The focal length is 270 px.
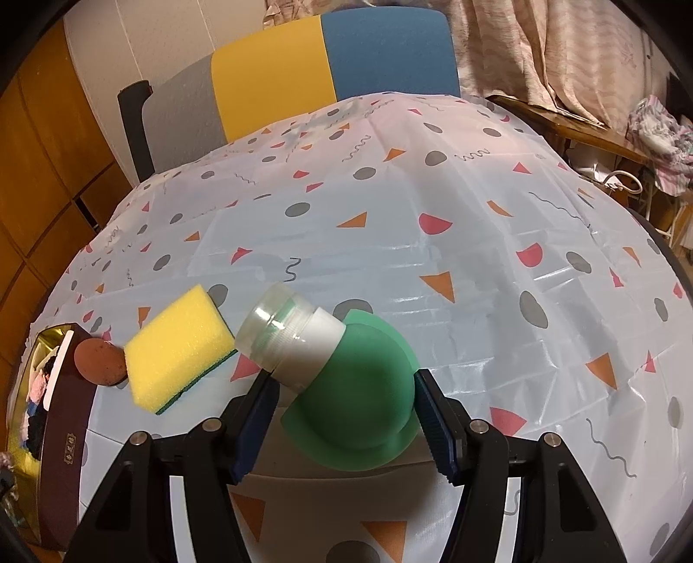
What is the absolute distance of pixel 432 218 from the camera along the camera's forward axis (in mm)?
240

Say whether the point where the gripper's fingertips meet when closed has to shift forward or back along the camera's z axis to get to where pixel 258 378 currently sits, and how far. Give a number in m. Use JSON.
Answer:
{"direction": "back", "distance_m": 0.037}

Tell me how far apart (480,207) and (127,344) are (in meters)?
0.35

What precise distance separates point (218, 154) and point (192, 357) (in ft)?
2.39

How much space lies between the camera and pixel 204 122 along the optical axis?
65.5 cm

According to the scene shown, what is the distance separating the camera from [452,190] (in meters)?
0.24

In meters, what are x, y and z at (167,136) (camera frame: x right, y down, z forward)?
(-0.655, -0.615, 0.678)

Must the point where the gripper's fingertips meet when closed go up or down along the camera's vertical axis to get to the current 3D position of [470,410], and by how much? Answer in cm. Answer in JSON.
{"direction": "down", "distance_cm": 3.0}

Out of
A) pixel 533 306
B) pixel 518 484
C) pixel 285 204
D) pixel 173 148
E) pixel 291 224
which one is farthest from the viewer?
pixel 173 148

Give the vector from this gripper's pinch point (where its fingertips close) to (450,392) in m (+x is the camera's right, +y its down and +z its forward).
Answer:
(0.065, 0.020, 0.023)

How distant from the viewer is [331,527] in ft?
0.37

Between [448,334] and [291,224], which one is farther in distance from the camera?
[291,224]

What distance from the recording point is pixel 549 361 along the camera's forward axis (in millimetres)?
140

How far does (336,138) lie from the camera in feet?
1.36

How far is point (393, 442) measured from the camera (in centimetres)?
10.2

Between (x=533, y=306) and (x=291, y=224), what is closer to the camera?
(x=533, y=306)

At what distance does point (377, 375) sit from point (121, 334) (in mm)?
308

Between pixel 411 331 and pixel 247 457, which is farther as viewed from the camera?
pixel 411 331

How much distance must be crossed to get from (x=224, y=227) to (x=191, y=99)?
749 mm

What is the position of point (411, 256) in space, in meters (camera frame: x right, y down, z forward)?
(0.058, -0.041, 0.225)

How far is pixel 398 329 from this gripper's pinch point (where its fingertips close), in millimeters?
71

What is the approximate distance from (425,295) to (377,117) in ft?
1.17

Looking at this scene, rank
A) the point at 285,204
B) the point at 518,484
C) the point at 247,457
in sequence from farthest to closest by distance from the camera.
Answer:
the point at 285,204, the point at 518,484, the point at 247,457

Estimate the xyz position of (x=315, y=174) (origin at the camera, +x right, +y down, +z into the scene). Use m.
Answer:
(-0.043, -0.191, 0.364)

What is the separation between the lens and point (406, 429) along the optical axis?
0.10 m

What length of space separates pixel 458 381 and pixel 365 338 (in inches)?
3.63

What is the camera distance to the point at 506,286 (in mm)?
173
